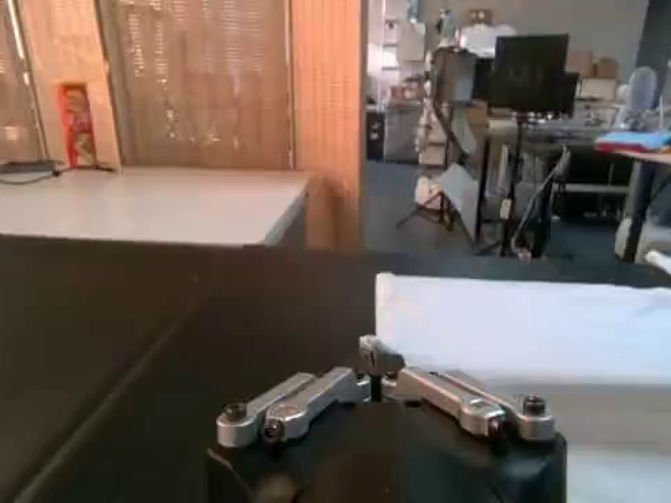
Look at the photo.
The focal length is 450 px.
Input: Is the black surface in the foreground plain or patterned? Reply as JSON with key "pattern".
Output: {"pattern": "plain"}
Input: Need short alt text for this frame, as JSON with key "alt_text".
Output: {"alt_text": "Wrist camera view of a robot gripper over a dark surface, with a white item to the right and a cluttered workspace behind"}
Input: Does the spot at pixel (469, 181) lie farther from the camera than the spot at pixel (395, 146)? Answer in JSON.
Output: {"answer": false}
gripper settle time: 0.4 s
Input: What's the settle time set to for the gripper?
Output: The gripper settle time is 0.4 s.
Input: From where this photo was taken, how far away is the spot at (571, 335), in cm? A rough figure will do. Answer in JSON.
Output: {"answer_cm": 40}
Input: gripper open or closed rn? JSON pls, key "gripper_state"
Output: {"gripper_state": "closed"}
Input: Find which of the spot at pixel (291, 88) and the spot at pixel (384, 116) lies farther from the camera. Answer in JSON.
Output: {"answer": "spot at pixel (384, 116)"}
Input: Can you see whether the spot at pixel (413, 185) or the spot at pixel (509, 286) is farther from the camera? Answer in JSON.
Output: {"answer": "spot at pixel (413, 185)"}
